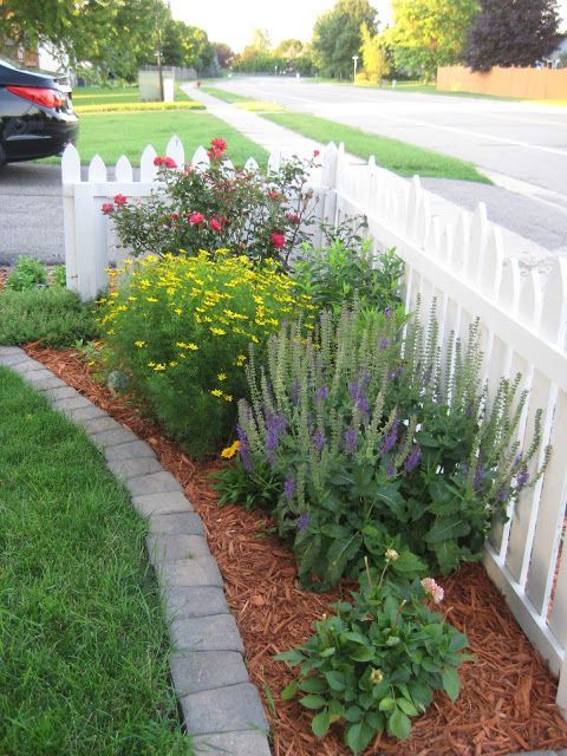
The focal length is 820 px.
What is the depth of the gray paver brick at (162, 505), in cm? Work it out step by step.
Endpoints: (134, 507), (188, 501)
Real size ≈ 21.2 cm
Size in the image = √((188 − 134)² + (507 − 501)²) = 54 px
Distance = focal length × real size ÷ size in the image = 820 × 21.2 ÷ 54 = 321.9 cm
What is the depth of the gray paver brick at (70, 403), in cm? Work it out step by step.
Endpoints: (53, 408), (89, 399)
Real size ≈ 18.2 cm
Size in the image = √((89 − 53)² + (408 − 399)²) = 37 px
Distance = focal length × real size ÷ size in the image = 820 × 18.2 ÷ 37 = 403.4 cm
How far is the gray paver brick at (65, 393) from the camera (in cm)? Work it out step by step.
Endpoints: (44, 396), (77, 391)
Real size ≈ 17.1 cm
Size in the image = √((77 − 44)² + (396 − 391)²) = 33 px
Distance = focal length × real size ÷ size in the image = 820 × 17.1 ÷ 33 = 424.9 cm
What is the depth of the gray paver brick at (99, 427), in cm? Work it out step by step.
Endpoints: (84, 431), (119, 423)
Real size ≈ 17.0 cm
Size in the image = √((119 − 84)² + (431 − 423)²) = 36 px
Distance = focal length × real size ÷ size in the image = 820 × 17.0 ÷ 36 = 387.2 cm
